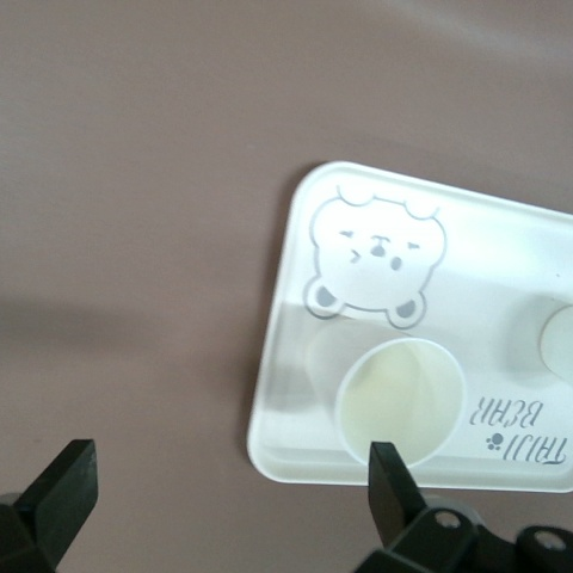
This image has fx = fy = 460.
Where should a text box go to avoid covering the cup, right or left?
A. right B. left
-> B
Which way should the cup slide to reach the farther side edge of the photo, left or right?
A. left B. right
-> A
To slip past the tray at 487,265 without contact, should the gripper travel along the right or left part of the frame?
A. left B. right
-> A
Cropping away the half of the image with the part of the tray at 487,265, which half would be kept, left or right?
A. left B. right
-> A
